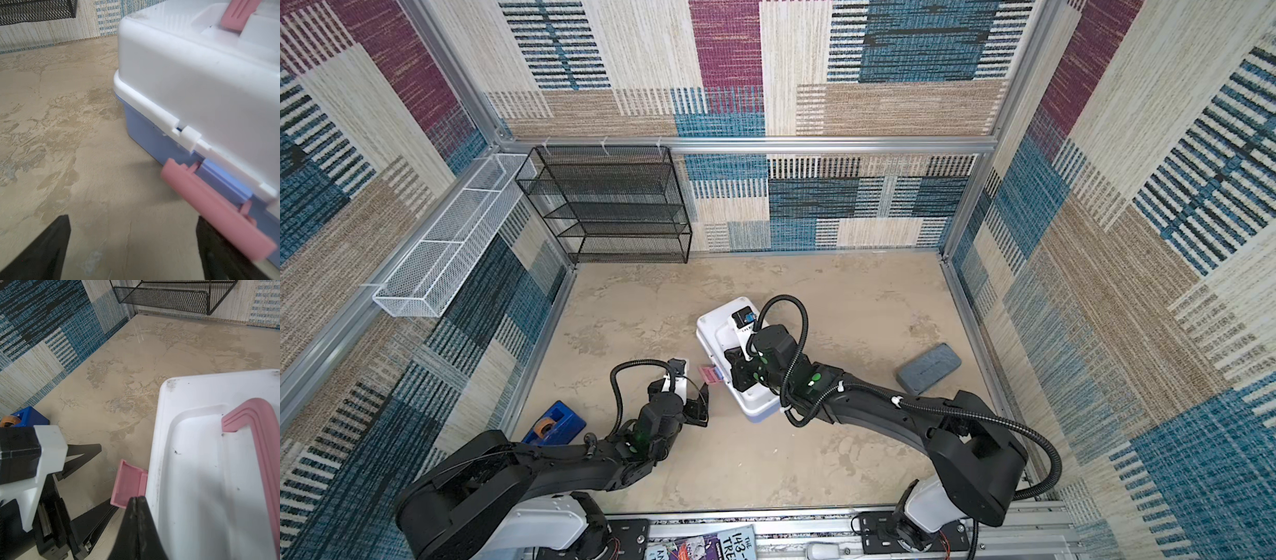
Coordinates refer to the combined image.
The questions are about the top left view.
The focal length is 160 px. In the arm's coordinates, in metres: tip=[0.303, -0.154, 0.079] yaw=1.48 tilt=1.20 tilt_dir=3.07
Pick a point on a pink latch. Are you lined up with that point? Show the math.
Pink latch: at (216, 213)
Where the gripper would land if lowered vertically: (134, 246)
Error right in the image: about 0.038 m
Error up in the image: about -0.005 m, after correcting for the viewing angle (in raw pixels, the point is above the landing spot)
Image right, in the arm's axes = (cos(yaw), sin(yaw)) = (cos(1.48), sin(1.48)) = (0.091, 0.996)
Image up, in the arm's axes = (-sin(yaw), cos(yaw)) = (-0.996, 0.091)
Move = error right * image right + error up * image up = 0.038 * (0.091, 0.996) + (-0.005) * (-0.996, 0.091) = (0.008, 0.037) m
New position = tip + move = (0.303, -0.154) + (0.008, 0.037) = (0.311, -0.117) m
Length of the move = sqrt(0.008^2 + 0.037^2) = 0.038 m
Lined up (within 0.02 m)? 0.038 >= 0.02, so no
